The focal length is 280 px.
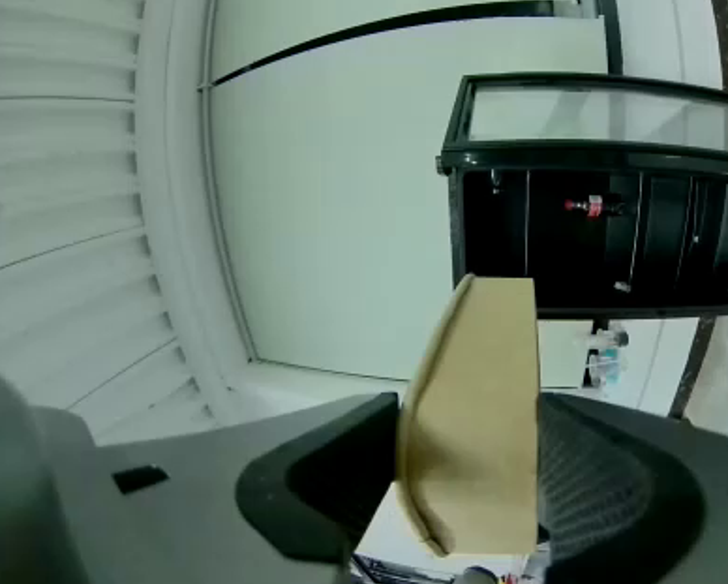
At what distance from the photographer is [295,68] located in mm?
1186

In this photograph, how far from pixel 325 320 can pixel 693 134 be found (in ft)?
5.602

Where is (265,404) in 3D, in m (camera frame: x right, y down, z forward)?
(-0.690, 0.755, 1.961)

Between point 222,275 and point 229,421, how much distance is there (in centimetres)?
112.5

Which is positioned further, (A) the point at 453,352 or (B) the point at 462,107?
(B) the point at 462,107

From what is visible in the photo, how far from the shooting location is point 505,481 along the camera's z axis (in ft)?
0.265

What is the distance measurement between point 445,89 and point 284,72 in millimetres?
839

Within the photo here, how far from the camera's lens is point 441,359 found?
0.348ft

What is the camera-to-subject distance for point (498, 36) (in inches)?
29.28

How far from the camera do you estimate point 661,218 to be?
1.709 ft

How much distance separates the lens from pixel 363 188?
1244 millimetres

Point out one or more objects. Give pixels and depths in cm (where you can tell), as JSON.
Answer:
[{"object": "fridge", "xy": [644, 211]}, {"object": "container", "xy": [471, 417], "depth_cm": 9.3}]

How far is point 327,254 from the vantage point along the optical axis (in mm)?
1470

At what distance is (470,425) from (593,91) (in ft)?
2.799

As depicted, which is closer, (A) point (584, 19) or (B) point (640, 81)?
(B) point (640, 81)

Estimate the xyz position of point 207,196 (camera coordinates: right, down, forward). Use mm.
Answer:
(-1006, -561, 1736)

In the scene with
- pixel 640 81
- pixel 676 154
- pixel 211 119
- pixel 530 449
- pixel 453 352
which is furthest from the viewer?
pixel 211 119

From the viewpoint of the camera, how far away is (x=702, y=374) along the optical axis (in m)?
0.644
